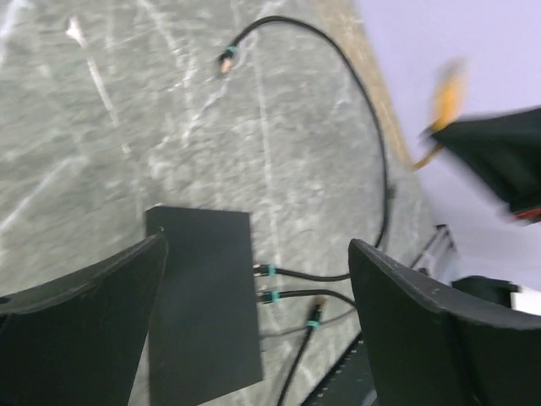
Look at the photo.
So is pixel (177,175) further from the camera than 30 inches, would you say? No
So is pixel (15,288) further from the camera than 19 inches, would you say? No
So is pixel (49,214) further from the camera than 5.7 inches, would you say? Yes
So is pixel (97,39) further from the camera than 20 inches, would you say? No
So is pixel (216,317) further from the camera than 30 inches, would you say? No
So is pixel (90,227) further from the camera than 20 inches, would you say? No
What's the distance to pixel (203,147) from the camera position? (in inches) Looks like 13.5 inches.
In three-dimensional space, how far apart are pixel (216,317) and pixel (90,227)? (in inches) The distance is about 5.0 inches.
